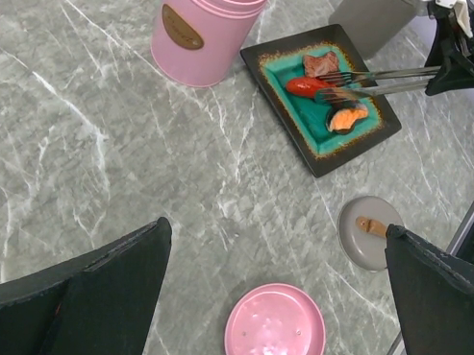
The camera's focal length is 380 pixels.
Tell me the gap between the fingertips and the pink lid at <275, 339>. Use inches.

My estimate: 12.5 inches.

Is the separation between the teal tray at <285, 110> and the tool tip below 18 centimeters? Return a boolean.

False

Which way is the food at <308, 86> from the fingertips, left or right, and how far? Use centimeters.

About 2.4 centimeters to the right.

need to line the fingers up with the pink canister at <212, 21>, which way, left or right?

Looks like left.

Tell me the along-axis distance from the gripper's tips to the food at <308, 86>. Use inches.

Around 14.8 inches forward.

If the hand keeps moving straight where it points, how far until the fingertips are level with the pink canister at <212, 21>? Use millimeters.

291 millimeters in the pointing direction.

